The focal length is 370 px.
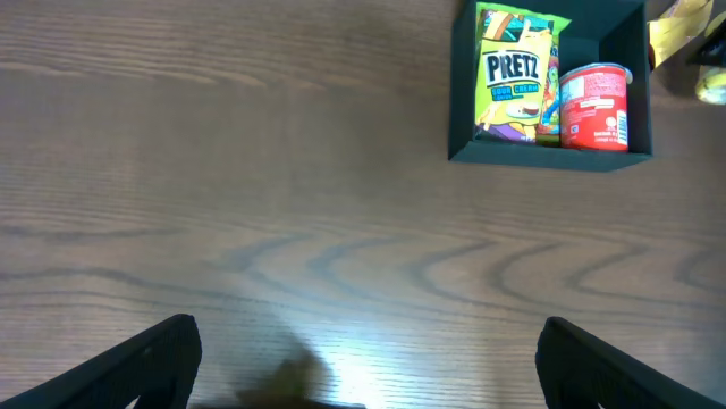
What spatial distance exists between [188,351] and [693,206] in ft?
1.976

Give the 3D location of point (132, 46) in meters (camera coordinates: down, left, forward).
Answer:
(-0.197, 0.292, 0.453)

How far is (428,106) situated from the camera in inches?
18.33

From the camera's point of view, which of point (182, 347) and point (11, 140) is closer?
point (182, 347)

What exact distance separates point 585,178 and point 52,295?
2.128 feet

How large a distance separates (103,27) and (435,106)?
1.395 ft

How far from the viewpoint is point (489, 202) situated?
1.490ft

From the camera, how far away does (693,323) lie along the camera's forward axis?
45.1 centimetres

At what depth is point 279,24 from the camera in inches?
18.41

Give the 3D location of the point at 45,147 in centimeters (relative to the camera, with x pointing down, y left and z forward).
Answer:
(-6.8, 38.0, 43.0)

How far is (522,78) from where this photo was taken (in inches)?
15.46

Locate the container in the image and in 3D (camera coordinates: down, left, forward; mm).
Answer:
(461, 92), at (-132, -110, 433)

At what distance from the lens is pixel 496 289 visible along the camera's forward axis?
441mm

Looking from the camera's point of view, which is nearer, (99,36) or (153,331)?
(153,331)

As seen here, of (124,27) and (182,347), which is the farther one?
(124,27)

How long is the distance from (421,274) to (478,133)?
0.173 metres

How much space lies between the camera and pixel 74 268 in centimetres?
41.4

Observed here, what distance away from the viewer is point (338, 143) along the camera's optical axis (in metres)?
0.452
